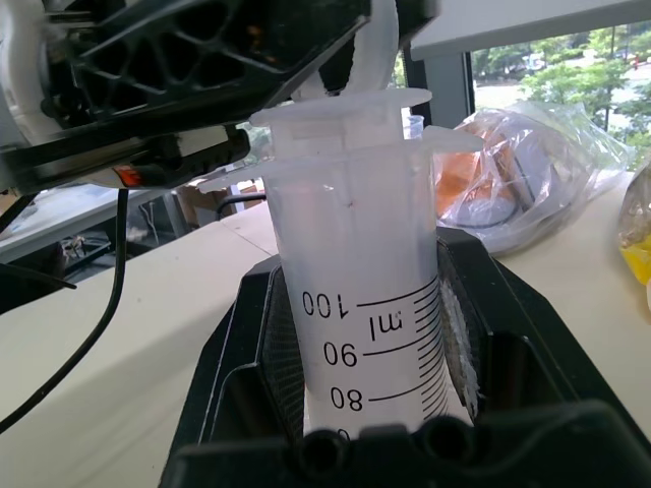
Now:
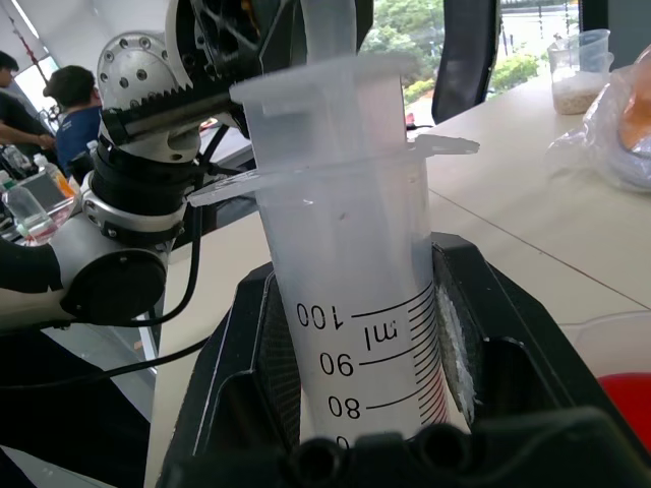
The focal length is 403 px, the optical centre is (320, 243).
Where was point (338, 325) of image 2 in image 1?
moved
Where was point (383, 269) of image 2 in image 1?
moved
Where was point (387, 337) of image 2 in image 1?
moved
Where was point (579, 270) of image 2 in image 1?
hidden
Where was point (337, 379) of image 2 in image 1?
moved
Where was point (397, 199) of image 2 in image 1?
moved
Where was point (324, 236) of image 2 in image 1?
moved
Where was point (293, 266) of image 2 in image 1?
moved
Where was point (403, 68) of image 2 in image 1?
moved
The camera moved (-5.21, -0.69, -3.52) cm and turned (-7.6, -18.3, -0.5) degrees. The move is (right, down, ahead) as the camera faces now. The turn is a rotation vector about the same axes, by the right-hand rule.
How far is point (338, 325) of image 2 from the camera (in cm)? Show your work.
Match in image 1: it moved, so can't triangulate
Depth ~ 7.5 cm
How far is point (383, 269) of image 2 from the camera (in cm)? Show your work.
Match in image 1: it moved, so can't triangulate
Depth ~ 7.3 cm
